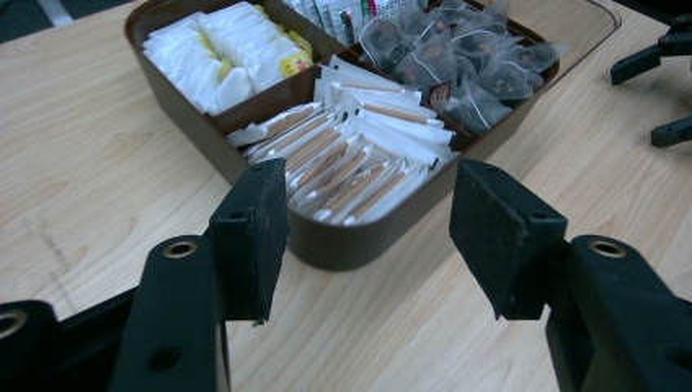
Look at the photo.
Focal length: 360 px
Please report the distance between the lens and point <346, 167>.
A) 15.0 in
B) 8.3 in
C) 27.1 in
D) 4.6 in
B) 8.3 in

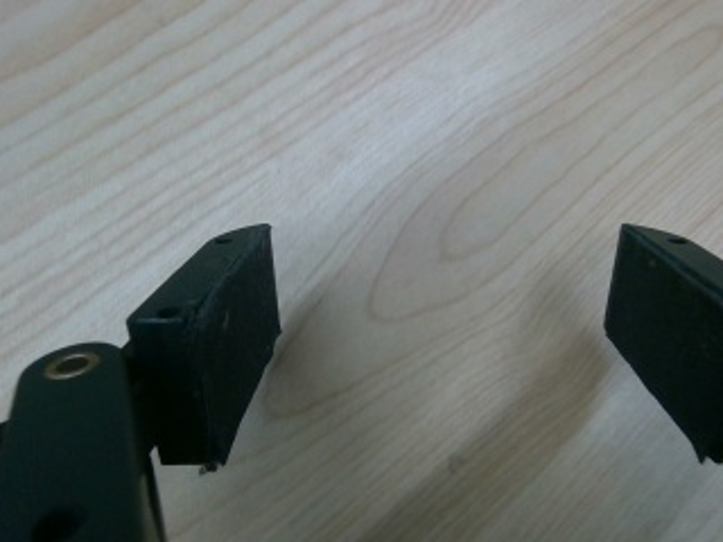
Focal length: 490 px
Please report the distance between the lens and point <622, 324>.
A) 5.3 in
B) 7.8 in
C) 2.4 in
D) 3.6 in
D) 3.6 in

